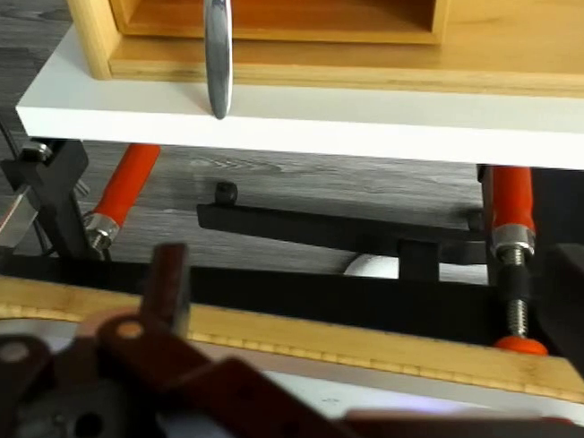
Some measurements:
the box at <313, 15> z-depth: 0.307 meters
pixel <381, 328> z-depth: 0.341 meters
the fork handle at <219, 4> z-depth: 0.247 meters
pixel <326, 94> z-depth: 0.298 meters
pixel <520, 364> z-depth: 0.297 meters
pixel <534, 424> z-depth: 0.099 meters
